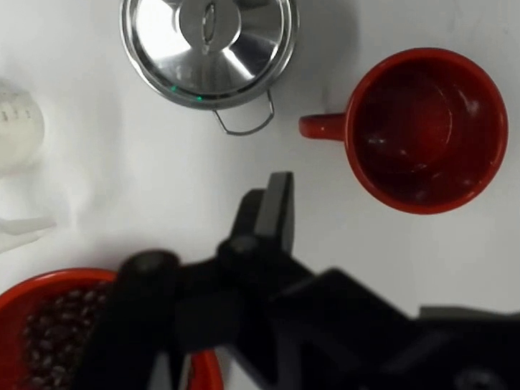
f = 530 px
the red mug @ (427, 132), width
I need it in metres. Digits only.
0.090

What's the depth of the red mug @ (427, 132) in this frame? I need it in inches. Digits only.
14.3

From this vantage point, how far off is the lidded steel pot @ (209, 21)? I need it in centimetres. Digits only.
29.3

